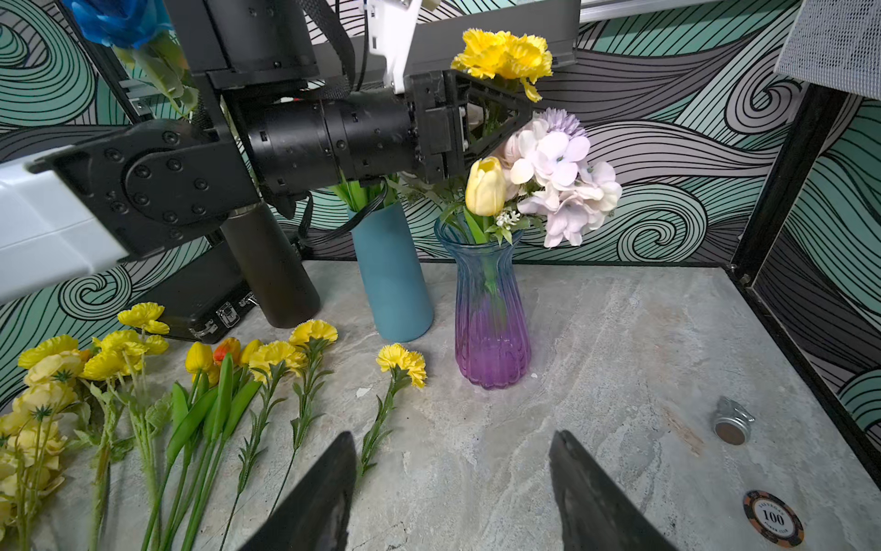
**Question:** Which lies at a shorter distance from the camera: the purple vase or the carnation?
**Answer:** That would be the carnation.

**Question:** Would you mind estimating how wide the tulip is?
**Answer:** Probably around 3 cm.

